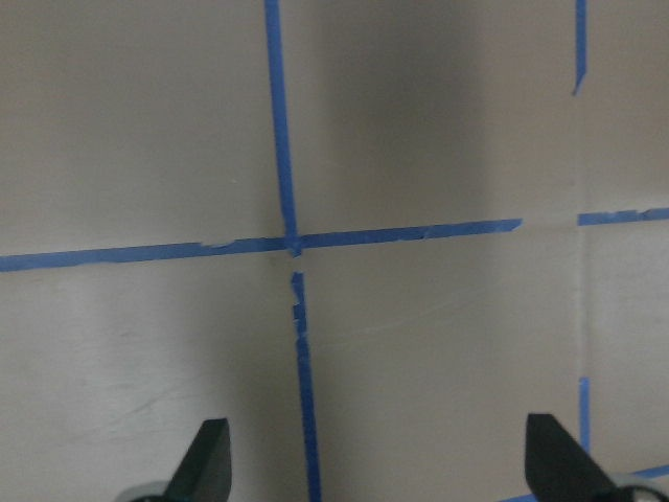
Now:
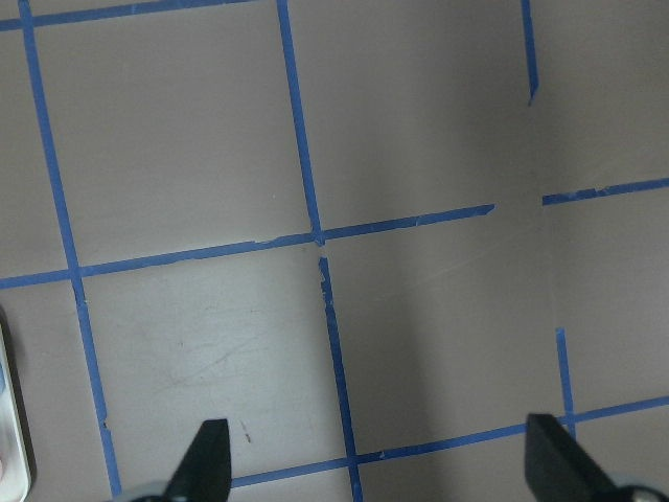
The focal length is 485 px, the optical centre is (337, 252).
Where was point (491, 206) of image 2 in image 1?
[518, 221]
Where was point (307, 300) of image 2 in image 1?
[271, 330]
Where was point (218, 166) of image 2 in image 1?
[157, 132]
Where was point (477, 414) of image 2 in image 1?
[477, 484]
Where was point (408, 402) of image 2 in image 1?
[393, 468]
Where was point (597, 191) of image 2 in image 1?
[639, 214]
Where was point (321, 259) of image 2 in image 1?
[295, 275]
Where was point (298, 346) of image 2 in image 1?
[253, 392]
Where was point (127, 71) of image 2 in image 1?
out of view
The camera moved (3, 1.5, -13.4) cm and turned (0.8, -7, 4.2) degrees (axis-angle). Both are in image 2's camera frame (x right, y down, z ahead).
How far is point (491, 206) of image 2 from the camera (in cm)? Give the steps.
Match in image 1: (518, 221)
Lens distortion: small
Corrected for the turn = (518, 221) rotated by (-0.8, 7, -4.2) degrees = (586, 210)
Disparity in x = 586 − 491 = 95 px
Pixels from centre = 586 − 337 = 249 px
Depth = (focal length × move right − pixels from centre × move ahead) ÷ disparity = (485 × 3 − 249 × (-13.4)) ÷ 95 = (1455 − (-3336.6)) ÷ 95 = 4791.6 ÷ 95 = 50.4 cm
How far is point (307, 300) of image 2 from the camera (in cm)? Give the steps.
Match in image 1: (271, 330)
Lens distortion: small
Corrected for the turn = (271, 330) rotated by (-0.8, 7, -4.2) degrees = (337, 339)
Disparity in y = 339 − 300 = 39 px
Pixels from centre = 339 − 252 = 87 px
Depth = (focal length × move down − pixels from centre × move ahead) ÷ disparity = (485 × 1.5 − 87 × (-13.4)) ÷ 39 = (727.5 − (-1165.8)) ÷ 39 = 1893.3 ÷ 39 = 48.5 cm
